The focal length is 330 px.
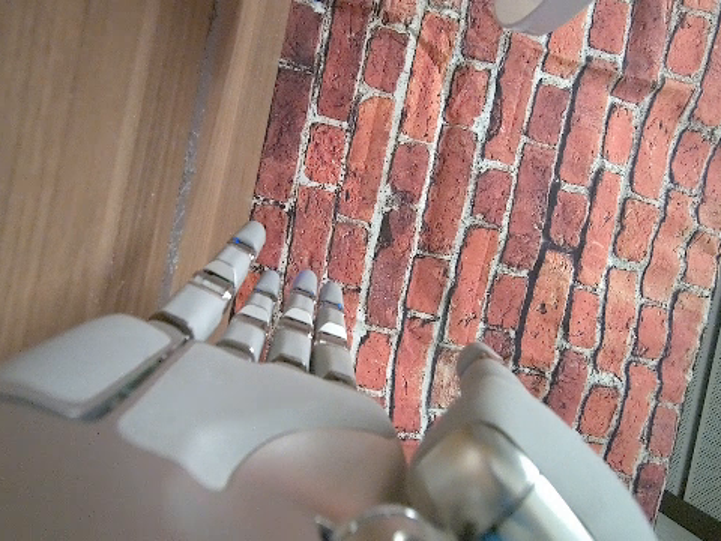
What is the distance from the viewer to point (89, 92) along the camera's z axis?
0.424 feet

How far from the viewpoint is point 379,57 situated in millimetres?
543

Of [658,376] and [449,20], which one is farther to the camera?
[658,376]

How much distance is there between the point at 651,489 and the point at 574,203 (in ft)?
1.695

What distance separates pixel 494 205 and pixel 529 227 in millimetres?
71

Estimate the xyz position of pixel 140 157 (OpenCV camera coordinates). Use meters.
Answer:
(-0.121, -0.057, 0.176)

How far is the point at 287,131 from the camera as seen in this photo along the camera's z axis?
1.701ft

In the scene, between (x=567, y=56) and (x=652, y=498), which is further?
(x=652, y=498)

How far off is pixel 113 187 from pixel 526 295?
605 mm

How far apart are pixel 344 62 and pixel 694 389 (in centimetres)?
162.1

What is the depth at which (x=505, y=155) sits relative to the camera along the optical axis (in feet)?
1.912

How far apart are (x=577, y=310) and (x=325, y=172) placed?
48.8 cm

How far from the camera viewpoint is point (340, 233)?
1.783ft

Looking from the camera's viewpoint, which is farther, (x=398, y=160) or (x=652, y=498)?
(x=652, y=498)

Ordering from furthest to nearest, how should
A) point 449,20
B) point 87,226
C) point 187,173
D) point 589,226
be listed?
point 589,226 > point 449,20 > point 187,173 > point 87,226

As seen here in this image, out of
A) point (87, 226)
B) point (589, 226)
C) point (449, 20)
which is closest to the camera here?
point (87, 226)

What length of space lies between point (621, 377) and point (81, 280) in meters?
0.788

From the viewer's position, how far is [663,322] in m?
0.649

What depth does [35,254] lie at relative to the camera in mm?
116

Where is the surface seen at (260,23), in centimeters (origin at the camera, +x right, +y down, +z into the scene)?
(-10.8, -24.4, 35.9)

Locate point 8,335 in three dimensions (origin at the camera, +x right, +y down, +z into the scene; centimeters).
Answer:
(-12.8, 2.2, 11.0)

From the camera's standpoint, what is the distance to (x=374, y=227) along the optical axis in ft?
1.827

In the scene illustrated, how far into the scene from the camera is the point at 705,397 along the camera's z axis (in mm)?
1278
